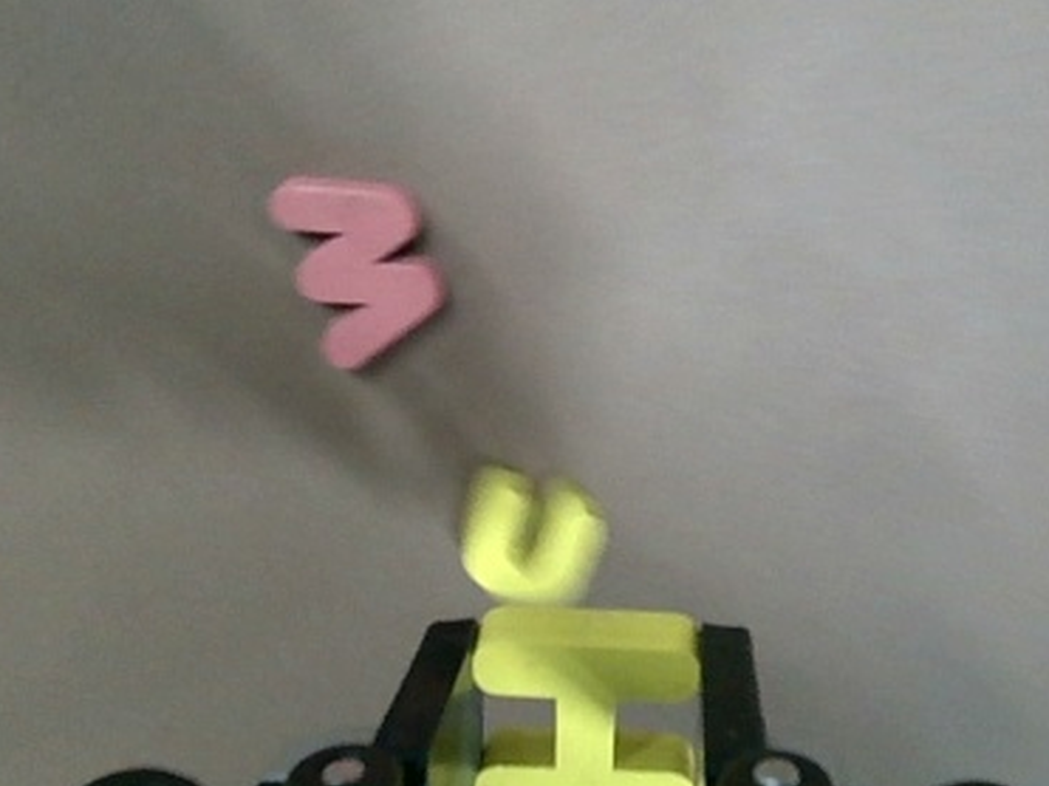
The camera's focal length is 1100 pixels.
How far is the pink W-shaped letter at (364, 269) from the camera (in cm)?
19.8
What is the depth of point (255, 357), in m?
0.208
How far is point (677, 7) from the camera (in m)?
0.199
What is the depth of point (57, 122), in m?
0.192
